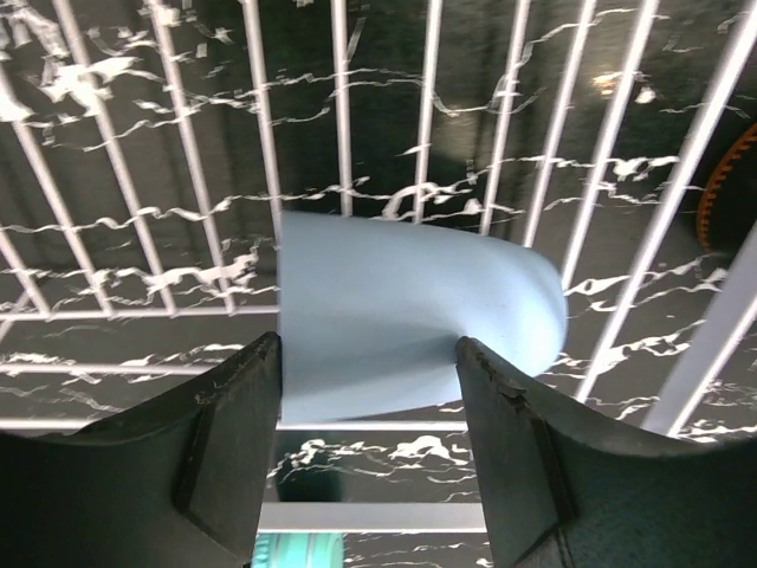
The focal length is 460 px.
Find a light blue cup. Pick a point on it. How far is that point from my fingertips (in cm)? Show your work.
Where the fingertips would meet: pixel (374, 348), depth ≈ 14.9 cm
Light blue cup: pixel (380, 296), depth ≈ 14.6 cm
Ahead = object depth - fingertip depth = 14.6 - 14.9 = -0.3 cm
Right of the fingertips ≈ 0.2 cm
Down from the fingertips ≈ -1.7 cm
Total distance = sqrt(ahead^2 + right^2 + down^2) = sqrt((-0.3)^2 + 0.2^2 + (-1.7)^2) = 1.7 cm
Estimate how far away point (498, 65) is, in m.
0.180
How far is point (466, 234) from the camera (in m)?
0.173
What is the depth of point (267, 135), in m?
0.196
